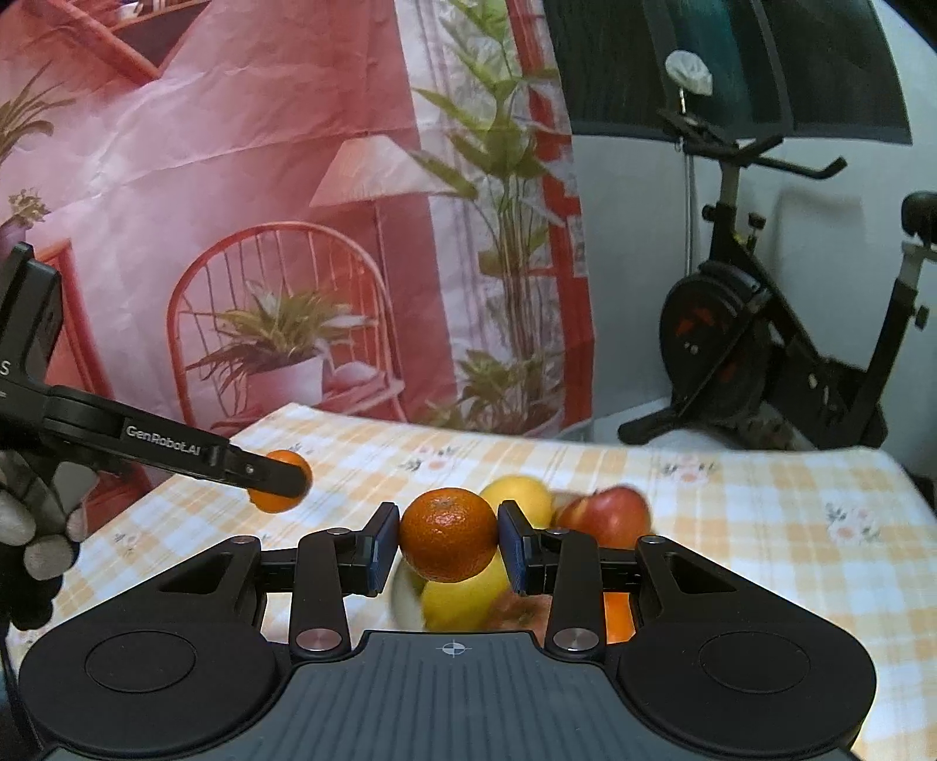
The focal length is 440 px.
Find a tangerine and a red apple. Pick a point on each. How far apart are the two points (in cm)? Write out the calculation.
Tangerine: pixel (450, 527), depth ~ 12.5 cm
Red apple: pixel (616, 516), depth ~ 26.4 cm
Difference across the image ~ 11.4 cm
Depth difference = 26.4 - 12.5 = 13.9 cm
Straight-line distance = sqrt(difference across the image**2 + depth difference**2) = sqrt(11.4**2 + 13.9**2) = 18.0 cm
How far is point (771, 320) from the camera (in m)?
0.903
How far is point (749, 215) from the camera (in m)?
0.852
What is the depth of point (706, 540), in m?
0.294
